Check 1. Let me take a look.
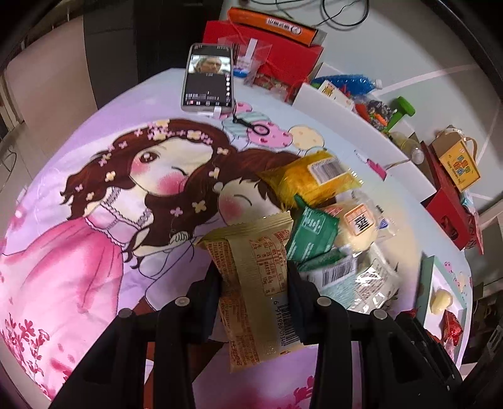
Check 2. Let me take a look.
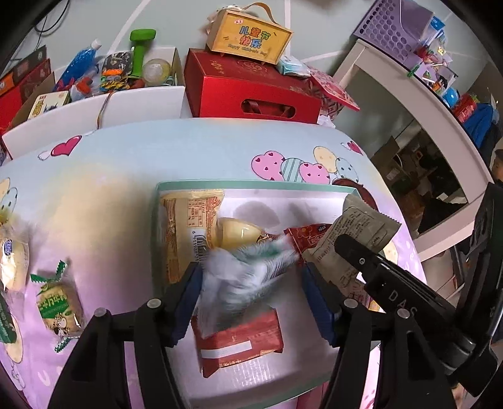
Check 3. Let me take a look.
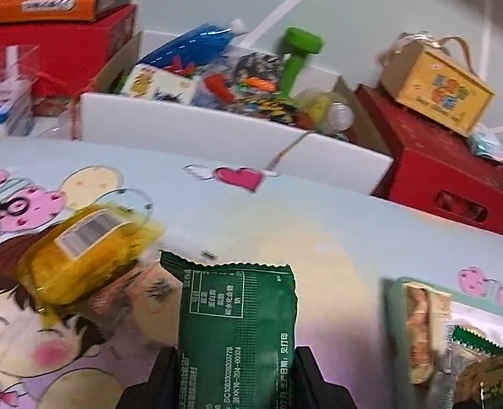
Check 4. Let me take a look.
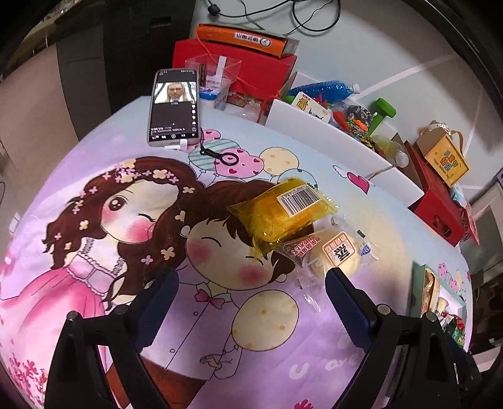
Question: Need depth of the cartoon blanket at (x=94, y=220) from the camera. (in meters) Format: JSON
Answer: {"answer_m": 0.159}

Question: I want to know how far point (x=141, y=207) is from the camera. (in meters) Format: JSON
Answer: {"answer_m": 0.178}

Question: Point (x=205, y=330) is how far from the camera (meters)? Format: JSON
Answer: {"answer_m": 0.147}

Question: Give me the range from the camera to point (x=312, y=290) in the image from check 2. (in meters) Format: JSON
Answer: {"answer_m": 0.093}

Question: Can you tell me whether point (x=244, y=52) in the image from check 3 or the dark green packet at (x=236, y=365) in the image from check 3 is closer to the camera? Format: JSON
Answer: {"answer": "dark green packet at (x=236, y=365) in the image from check 3"}

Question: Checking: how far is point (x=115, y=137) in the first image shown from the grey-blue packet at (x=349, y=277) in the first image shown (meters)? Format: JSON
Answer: {"answer_m": 0.293}

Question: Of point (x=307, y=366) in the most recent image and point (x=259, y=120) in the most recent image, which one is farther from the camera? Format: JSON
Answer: {"answer": "point (x=259, y=120) in the most recent image"}

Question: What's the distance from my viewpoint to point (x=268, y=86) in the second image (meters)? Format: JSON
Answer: {"answer_m": 0.356}

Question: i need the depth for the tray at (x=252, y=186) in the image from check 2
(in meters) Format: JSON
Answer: {"answer_m": 0.225}

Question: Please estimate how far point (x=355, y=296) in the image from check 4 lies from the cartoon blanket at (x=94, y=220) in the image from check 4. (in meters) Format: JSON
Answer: {"answer_m": 0.237}

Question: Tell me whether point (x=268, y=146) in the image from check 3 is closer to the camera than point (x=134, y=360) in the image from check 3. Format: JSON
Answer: {"answer": false}

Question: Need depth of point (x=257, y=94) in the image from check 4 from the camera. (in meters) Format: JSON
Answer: {"answer_m": 0.408}

